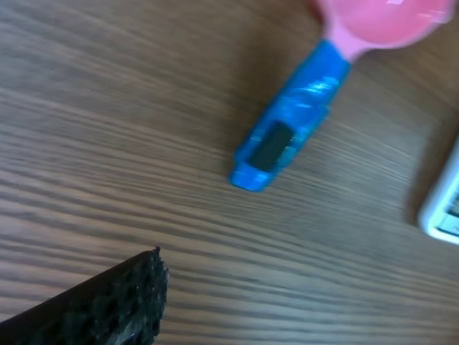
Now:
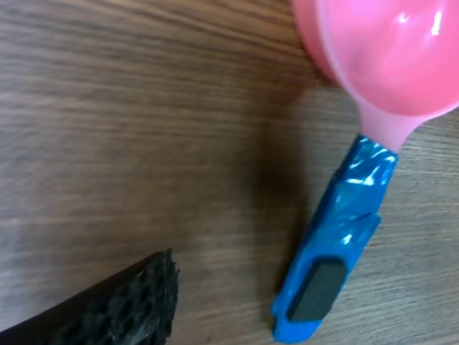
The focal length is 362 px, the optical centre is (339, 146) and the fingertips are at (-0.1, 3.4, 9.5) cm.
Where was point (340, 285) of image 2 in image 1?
[286, 154]
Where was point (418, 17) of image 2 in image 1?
out of view
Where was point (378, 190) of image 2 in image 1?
[331, 87]
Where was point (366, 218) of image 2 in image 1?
[318, 107]
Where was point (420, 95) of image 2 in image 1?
[375, 30]
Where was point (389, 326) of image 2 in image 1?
[315, 222]
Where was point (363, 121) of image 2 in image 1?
[332, 30]
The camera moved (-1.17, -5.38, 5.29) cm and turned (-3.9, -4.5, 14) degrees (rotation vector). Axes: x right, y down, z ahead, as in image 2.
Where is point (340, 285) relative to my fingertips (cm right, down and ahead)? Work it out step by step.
Match in image 1: (286, 154)
Lens distortion: small
Corrected for the turn = (286, 154) rotated by (3.9, 4.5, -14) degrees = (315, 139)
Parallax in y = 139 − 285 = -146 px
Pixels from centre = 139 − 146 = -7 px
Depth = (focal length × move down − pixels from centre × move ahead) / parallax = (362 × (-5.38) − (-7) × 5.29) / (-146) = (-1947.56 − (-37.03)) / (-146) = -1910.53 / (-146) = 13.1 cm
Right of the camera = (x − centre x) × depth / focal length = (340 − 339) × 13.1 / 362 = 0.0 cm
Down from the camera = (y − centre y) × depth / focal length = (285 − 146) × 13.1 / 362 = 5.0 cm
Offset = (right, down, depth) − fingertips = (0.0, 5.0, 13.1) − (-0.1, 3.4, 9.5) = (0.1, 1.6, 3.6) cm
Would closing now pinch that exact spot? no
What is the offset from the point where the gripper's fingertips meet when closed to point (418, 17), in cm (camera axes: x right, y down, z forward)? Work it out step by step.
Match in image 1: out of view, so can't triangulate
Depth ≈ 13.0 cm
Right of the camera = (x − centre x) × depth / focal length = (418 − 339) × 13.0 / 362 = 2.8 cm
Down from the camera = (y − centre y) × depth / focal length = (17 − 146) × 13.0 / 362 = -4.6 cm
Offset = (right, down, depth) − fingertips = (2.8, -4.6, 13.0) − (-0.1, 3.4, 9.5) = (2.9, -8.0, 3.5) cm
Would closing now pinch that exact spot? no
